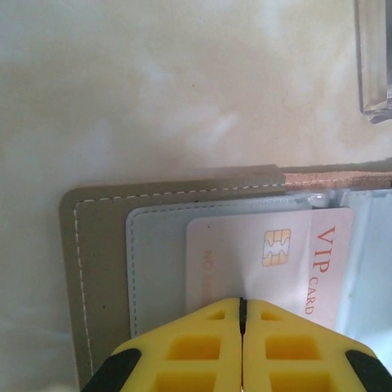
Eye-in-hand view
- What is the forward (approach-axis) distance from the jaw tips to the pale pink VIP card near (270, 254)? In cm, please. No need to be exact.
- ~1 cm
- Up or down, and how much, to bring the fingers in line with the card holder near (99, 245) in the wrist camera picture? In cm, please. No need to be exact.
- 3 cm up
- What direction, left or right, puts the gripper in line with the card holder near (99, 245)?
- Left
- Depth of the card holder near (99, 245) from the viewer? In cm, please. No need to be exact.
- ~8 cm
